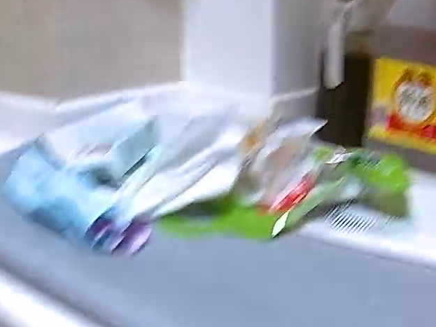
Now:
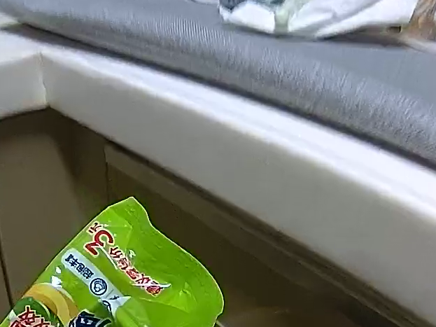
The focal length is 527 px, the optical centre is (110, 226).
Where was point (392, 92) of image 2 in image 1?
[162, 318]
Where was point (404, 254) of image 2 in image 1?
out of view
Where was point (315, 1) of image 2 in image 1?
[152, 183]
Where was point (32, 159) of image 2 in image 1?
out of view
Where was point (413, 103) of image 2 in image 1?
out of view
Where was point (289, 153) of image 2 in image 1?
out of view
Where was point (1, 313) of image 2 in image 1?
out of view
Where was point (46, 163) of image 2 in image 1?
out of view
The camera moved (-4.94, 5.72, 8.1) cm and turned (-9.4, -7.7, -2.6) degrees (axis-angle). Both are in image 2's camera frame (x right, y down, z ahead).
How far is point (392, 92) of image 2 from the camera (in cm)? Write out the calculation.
Match in image 1: (162, 318)
Lens distortion: too large to triangulate
Estimated depth ≈ 17.9 cm
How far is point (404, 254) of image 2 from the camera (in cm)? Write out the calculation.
Match in image 1: out of view, so can't triangulate
Estimated depth ≈ 15.5 cm
